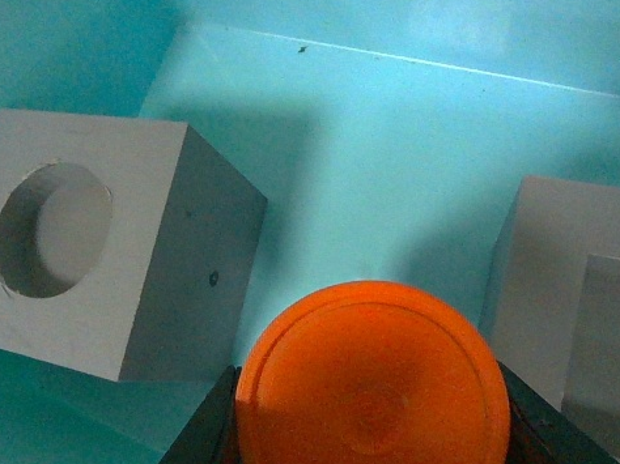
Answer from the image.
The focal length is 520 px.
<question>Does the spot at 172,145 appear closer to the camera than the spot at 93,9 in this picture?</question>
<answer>Yes.</answer>
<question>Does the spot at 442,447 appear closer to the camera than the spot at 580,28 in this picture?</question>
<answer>Yes.</answer>
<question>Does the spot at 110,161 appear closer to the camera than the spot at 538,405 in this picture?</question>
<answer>No.</answer>
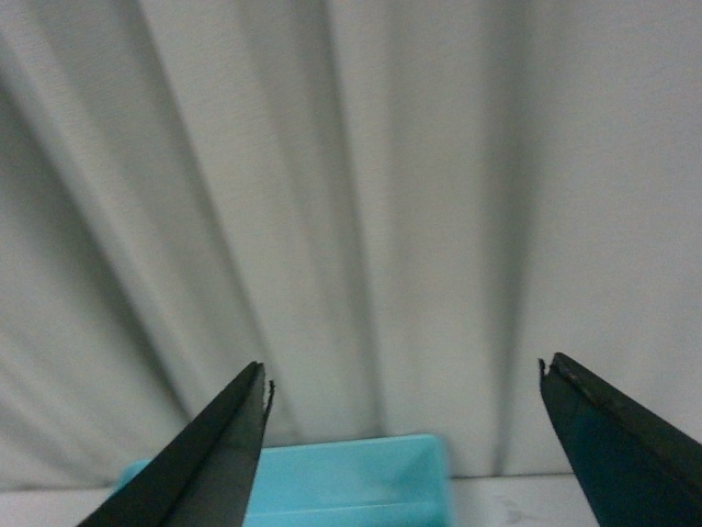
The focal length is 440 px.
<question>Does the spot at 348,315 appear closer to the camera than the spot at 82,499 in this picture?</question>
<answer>Yes.</answer>
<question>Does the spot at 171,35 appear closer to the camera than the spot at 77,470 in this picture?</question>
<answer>Yes.</answer>
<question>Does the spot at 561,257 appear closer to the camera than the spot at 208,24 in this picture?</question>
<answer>No.</answer>
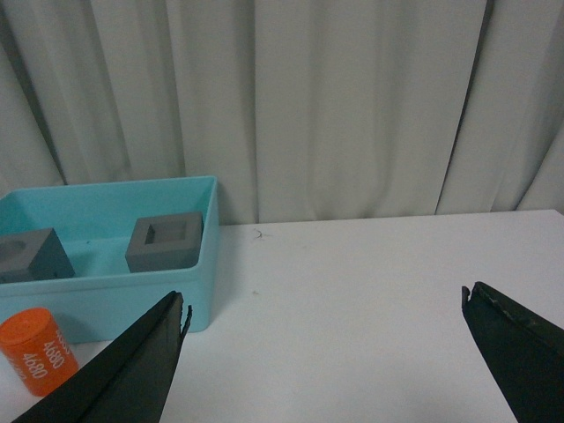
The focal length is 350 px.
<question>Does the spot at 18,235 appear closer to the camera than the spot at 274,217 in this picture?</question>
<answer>Yes.</answer>
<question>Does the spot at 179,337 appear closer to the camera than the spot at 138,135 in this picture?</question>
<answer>Yes.</answer>
